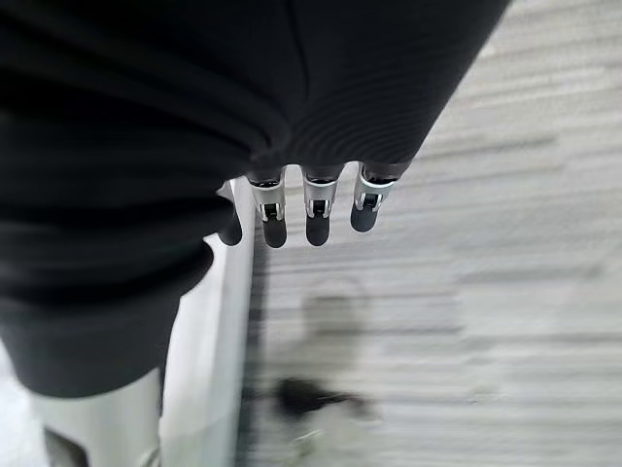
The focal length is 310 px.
Input: Which one is deeper in the image, pixel column 350, row 269 or pixel column 343, row 63? Answer in a sentence.
Output: The more distant is pixel column 350, row 269.
Input: Say whether pixel column 491, row 178 is located less than 300 millimeters from the camera that shot this.
Output: Nope
Input: With pixel column 33, row 179 as zero, what's the depth of pixel column 487, row 82? Answer in a sentence.
Output: Pixel column 487, row 82 is farther by 665 millimeters.
Input: Distance from pixel column 123, row 199 to pixel column 158, row 358? Answer in a sentence.
Output: It comes to 30 millimeters.
